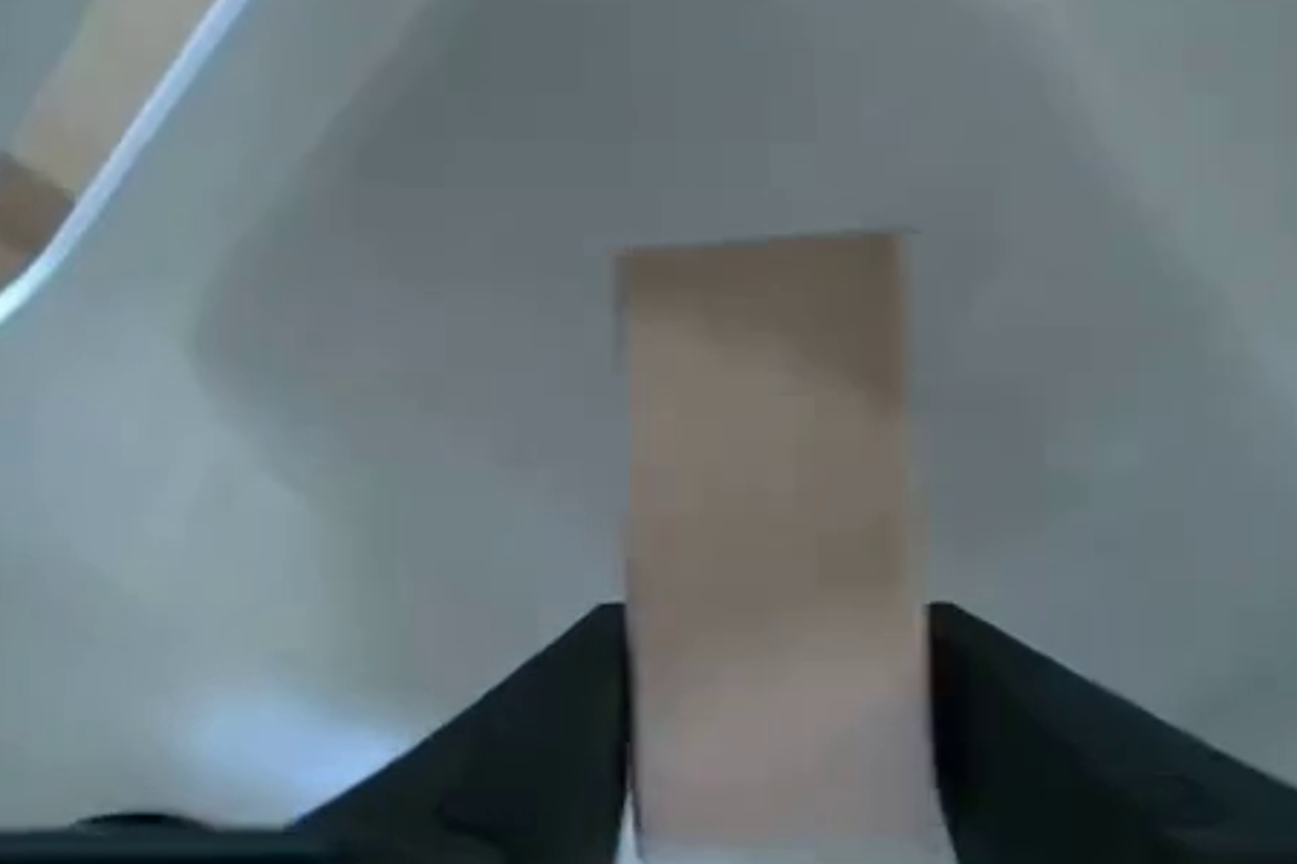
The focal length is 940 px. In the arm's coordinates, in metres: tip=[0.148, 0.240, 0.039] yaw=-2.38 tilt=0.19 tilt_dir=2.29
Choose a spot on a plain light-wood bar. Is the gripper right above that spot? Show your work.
Plain light-wood bar: pixel (761, 452)
Spot straight below the gripper: (783, 638)
Offset right in the image ~ -0.004 m
Offset up in the image ~ 0.029 m
Image right, in the arm's axes = (cos(yaw), sin(yaw)) = (cos(-2.38), sin(-2.38)) = (-0.724, -0.690)
Image up, in the arm's axes = (-sin(yaw), cos(yaw)) = (0.690, -0.724)
Move = offset right * image right + offset up * image up = -0.004 * (-0.724, -0.690) + 0.029 * (0.690, -0.724) = (0.023, -0.018) m
Goal = tip + move = (0.148, 0.240) + (0.023, -0.018) = (0.171, 0.222) m
Distance to move = sqrt(0.023**2 + (-0.018)**2) = 0.029 m
Lined up (within 0.02 m)? 0.029 >= 0.02, so no
